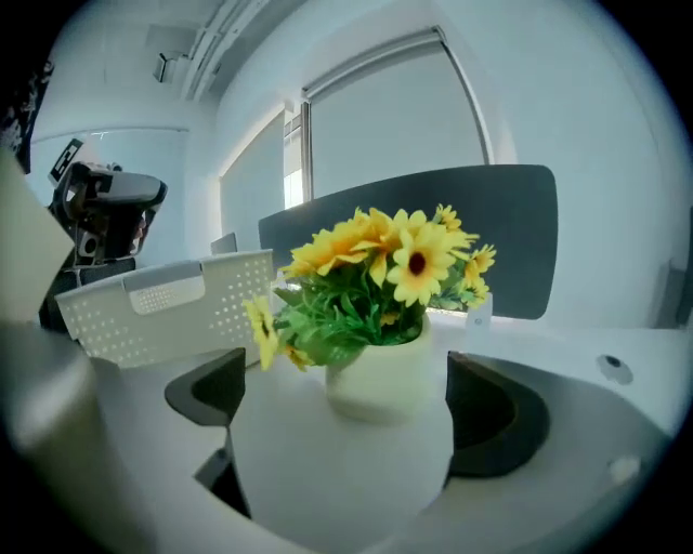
**I need to know if the smooth white round pot located at (384,372) is closer than 6 centimeters to the camera.
[1] Yes
[2] No**
2

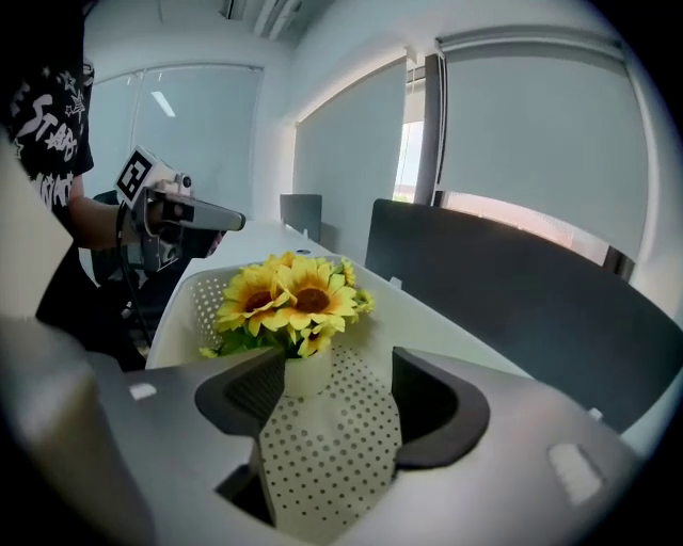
**I need to know if the spot at pixel (344,366) is closer than 10 centimeters to the camera.
[1] Yes
[2] No**
2

